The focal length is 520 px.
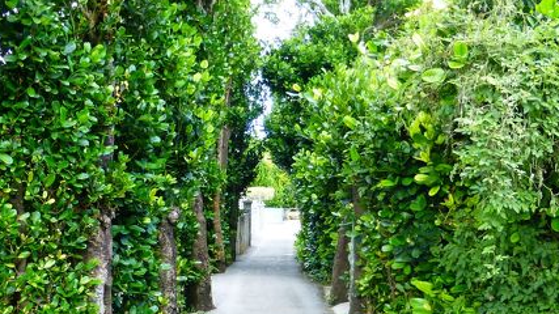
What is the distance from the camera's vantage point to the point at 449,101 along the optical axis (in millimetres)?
4377

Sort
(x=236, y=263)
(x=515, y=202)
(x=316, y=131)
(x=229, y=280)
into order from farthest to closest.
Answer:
(x=236, y=263) > (x=229, y=280) > (x=316, y=131) > (x=515, y=202)

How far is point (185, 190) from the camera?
7189mm

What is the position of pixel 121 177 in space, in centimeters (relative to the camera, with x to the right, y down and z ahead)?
(-154, 20, 498)

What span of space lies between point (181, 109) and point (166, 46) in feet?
2.82

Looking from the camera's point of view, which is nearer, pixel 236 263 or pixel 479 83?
pixel 479 83

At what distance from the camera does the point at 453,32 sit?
454 centimetres

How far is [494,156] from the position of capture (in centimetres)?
362

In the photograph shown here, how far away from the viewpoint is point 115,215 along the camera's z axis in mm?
5495

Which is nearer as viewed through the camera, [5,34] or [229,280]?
[5,34]

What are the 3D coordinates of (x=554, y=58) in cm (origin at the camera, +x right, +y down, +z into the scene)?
(181, -65, 368)

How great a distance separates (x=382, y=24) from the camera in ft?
51.9

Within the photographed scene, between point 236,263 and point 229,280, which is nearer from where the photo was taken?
point 229,280

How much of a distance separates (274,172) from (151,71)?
35.1m

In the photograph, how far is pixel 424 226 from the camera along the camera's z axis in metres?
5.30

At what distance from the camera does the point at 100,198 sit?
4.83 m

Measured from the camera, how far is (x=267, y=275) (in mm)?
14905

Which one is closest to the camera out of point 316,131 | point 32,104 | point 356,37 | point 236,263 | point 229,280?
point 32,104

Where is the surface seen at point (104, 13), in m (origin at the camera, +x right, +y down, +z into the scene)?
(-1.80, -1.46, 5.33)

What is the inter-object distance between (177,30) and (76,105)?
3107 millimetres

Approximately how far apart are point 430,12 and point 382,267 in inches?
116

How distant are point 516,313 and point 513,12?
229cm

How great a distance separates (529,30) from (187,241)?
7.87 m
